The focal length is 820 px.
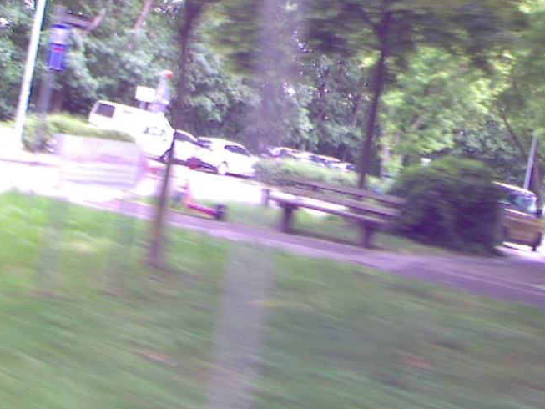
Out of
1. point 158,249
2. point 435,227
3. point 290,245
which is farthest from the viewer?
point 435,227

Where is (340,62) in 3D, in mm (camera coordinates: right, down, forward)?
(1249, -2524, 15000)

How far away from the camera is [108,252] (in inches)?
357

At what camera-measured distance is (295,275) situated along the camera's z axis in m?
8.97

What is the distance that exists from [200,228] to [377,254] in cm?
269

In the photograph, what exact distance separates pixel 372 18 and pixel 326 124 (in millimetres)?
46742

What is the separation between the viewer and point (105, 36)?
4210 centimetres

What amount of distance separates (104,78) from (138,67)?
1.75m

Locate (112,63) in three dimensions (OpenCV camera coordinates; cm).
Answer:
(-772, -653, 3924)

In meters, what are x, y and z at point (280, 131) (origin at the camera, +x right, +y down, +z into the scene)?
(0.57, -5.25, 60.94)

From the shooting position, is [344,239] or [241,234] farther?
[344,239]

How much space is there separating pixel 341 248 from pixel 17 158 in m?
10.8

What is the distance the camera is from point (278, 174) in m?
30.4

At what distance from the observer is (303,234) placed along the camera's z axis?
14065mm

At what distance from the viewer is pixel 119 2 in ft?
125

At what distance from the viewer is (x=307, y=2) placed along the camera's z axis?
52.2ft

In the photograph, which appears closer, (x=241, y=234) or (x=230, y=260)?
(x=230, y=260)

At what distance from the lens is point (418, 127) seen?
37.9 metres

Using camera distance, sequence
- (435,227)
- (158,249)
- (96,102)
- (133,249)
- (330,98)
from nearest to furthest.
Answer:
1. (158,249)
2. (133,249)
3. (435,227)
4. (96,102)
5. (330,98)

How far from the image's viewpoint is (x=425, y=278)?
35.4ft

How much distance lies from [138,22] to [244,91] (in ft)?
49.8

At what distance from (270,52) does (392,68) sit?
281 centimetres
